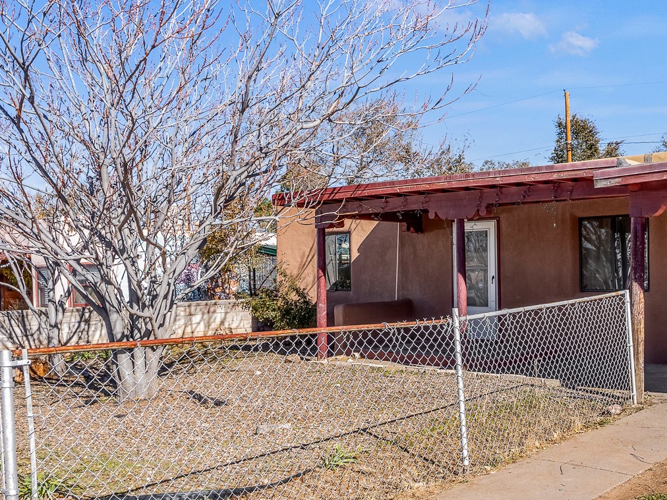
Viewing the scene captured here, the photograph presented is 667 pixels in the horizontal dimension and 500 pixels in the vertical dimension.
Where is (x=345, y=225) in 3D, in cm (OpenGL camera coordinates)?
(27, 45, -1490)

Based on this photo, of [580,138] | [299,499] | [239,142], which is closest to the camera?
[299,499]

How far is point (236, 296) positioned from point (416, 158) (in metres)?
5.22

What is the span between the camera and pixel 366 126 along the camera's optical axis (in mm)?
10258

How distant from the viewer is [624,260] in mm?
11049

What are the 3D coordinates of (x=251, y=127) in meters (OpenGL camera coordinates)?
(-0.87, 1.35, -8.89)

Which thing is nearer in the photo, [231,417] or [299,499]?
[299,499]

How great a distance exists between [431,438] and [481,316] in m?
1.57

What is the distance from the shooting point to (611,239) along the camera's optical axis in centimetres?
1122

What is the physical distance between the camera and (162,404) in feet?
29.9

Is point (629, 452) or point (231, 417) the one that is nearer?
point (629, 452)

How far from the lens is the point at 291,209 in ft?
46.9

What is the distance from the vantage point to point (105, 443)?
7.22 metres

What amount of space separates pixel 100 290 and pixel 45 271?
8.51ft

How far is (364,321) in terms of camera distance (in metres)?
13.2

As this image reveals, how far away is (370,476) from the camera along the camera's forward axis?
5675mm

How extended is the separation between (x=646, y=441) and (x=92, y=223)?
19.2ft

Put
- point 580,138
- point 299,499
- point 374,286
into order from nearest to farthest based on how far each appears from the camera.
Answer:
point 299,499
point 374,286
point 580,138

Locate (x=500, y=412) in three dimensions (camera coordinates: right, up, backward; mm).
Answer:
(1666, -1611, -7435)

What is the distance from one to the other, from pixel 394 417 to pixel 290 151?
10.8 ft

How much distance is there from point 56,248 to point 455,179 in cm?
503

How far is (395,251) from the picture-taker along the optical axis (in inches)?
565

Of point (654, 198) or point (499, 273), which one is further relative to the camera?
point (499, 273)
